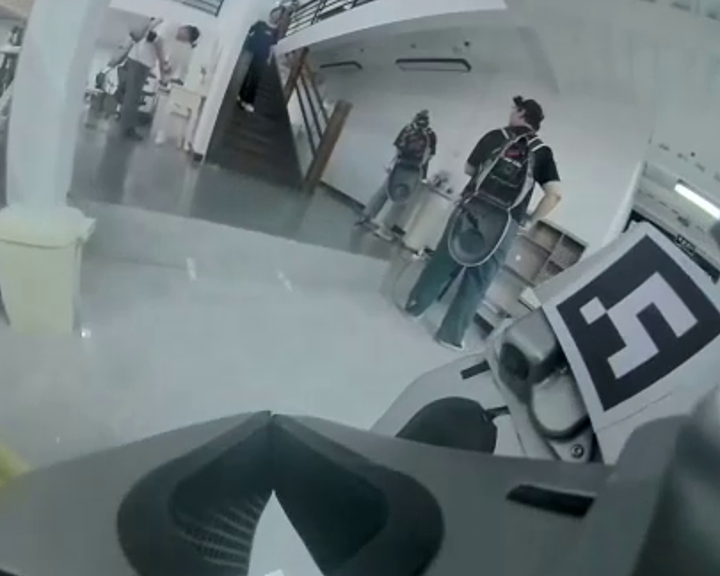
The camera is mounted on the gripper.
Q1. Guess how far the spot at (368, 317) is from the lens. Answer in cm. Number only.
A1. 190.3

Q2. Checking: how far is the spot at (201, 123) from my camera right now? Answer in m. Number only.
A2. 2.259

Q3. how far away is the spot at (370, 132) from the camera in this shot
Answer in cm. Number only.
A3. 409.0

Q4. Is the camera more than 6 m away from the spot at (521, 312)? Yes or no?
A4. No

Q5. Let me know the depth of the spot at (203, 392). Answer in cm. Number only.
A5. 76.7

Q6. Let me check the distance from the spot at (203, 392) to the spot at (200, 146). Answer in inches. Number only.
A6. 107.1

